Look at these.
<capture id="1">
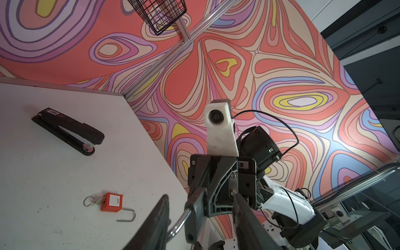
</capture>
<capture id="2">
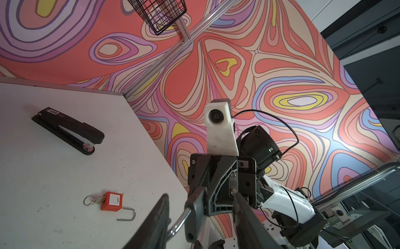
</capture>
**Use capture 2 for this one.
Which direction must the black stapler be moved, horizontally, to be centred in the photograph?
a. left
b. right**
b

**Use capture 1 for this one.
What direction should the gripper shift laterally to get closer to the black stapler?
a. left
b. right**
a

